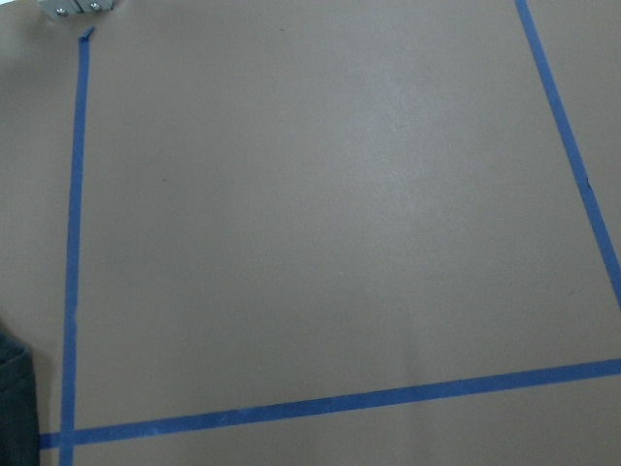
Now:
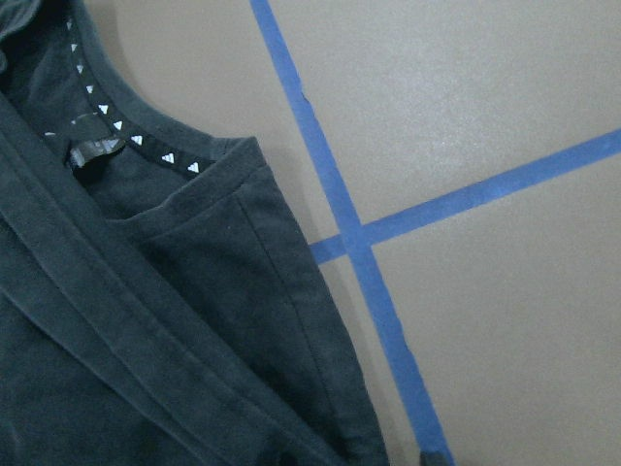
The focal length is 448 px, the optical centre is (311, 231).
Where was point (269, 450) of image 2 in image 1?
out of view
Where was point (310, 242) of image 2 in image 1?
[42, 432]
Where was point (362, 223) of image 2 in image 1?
[74, 428]
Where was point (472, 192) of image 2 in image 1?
[142, 425]
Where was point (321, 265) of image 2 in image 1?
[43, 450]
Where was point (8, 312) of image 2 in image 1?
out of view
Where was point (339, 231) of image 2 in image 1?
[60, 430]
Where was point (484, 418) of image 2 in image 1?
out of view
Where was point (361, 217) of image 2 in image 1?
[75, 423]
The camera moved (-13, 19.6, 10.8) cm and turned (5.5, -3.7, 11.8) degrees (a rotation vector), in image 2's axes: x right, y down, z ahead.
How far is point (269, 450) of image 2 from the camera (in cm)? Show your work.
Match in image 1: out of view, so can't triangulate
Depth by eye ≈ 15.9 cm
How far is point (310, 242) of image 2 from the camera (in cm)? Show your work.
Match in image 1: (42, 432)
Lens distortion: small
Without the rotation = (42, 432) rotated by (-5.5, 3.7, -11.8) degrees = (118, 528)
Parallax in y = 528 − 242 = 286 px
Pixels from centre = 528 − 231 = 297 px
Depth = (focal length × move down − pixels from centre × move ahead) / parallax = (448 × 19.6 − 297 × 10.8) / 286 = (8780.8 − 3207.6) / 286 = 5573.2 / 286 = 19.5 cm
